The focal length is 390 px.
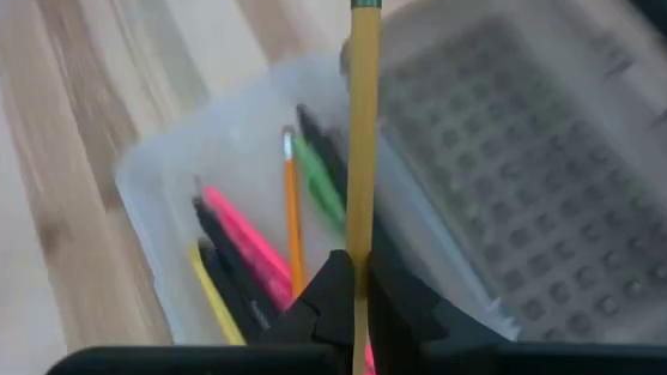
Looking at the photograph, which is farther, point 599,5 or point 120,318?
point 599,5

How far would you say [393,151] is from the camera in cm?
20.1

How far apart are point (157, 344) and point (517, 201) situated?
21.6cm

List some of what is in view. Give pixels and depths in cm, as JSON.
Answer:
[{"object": "yellow pencil", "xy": [359, 124], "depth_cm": 9.8}]

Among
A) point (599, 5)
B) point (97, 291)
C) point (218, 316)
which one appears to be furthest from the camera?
point (599, 5)

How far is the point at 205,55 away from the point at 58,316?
0.19 m

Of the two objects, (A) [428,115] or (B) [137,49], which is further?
(B) [137,49]

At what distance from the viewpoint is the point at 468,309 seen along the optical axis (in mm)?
191

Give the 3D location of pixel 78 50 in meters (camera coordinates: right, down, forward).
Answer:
(-0.183, -0.098, 0.272)

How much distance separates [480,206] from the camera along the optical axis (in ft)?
0.73

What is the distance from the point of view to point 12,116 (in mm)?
258

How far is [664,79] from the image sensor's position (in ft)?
0.76

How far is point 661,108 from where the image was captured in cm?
21.8

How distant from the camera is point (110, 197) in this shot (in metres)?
0.24

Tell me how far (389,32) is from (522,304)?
187 mm

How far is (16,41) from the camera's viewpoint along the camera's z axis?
0.28 meters

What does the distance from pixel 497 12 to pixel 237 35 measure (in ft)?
0.57

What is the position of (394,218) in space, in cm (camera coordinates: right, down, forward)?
(3.3, 1.7, 21.4)
